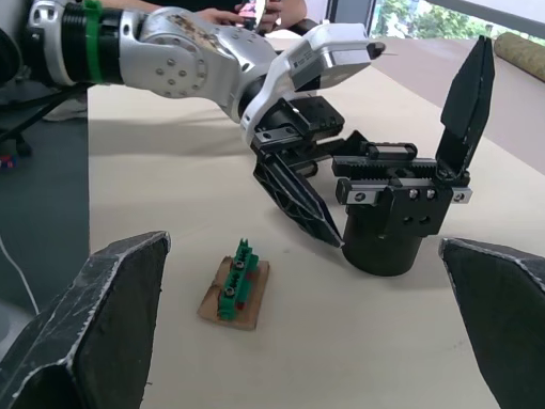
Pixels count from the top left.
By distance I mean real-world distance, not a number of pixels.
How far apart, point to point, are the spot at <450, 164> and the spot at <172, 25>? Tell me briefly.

Estimated: 21.1 cm.

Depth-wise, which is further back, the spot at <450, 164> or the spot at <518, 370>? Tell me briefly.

The spot at <450, 164>, it's more distant.

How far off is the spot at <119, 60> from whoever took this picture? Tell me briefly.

29.8 cm or so.

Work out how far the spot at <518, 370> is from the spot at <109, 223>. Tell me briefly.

24.7 cm

